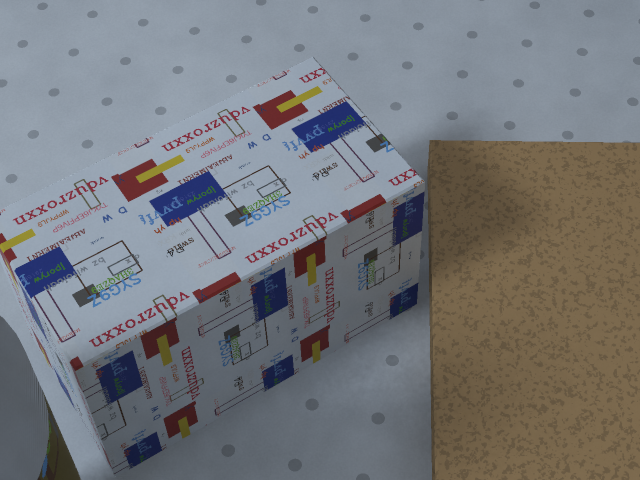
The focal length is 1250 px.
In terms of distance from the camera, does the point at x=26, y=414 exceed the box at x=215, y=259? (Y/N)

N

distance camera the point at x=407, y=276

456 millimetres

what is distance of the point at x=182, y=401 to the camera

427 millimetres

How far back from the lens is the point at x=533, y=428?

423 millimetres

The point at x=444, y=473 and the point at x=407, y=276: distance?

77 millimetres

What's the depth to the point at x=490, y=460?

416 millimetres

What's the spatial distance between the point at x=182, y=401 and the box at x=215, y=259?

59 millimetres

